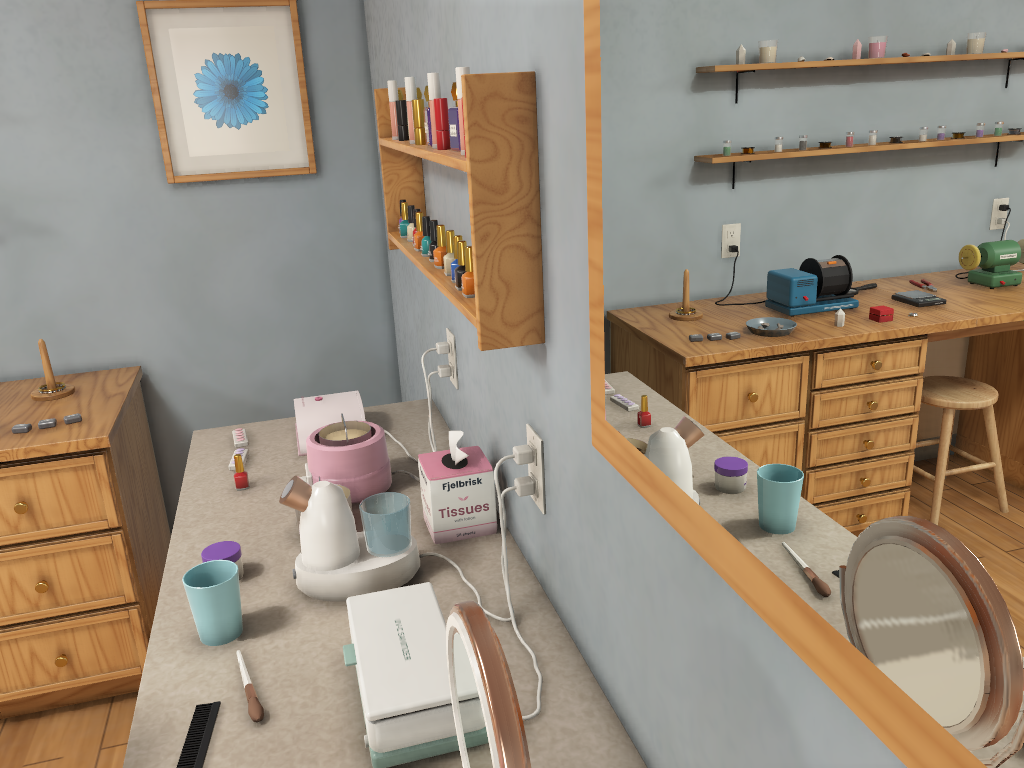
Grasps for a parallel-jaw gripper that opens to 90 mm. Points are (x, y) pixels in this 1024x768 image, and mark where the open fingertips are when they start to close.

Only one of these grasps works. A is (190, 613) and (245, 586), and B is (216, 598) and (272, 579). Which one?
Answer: A

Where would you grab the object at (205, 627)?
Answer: [[186, 610], [246, 592]]

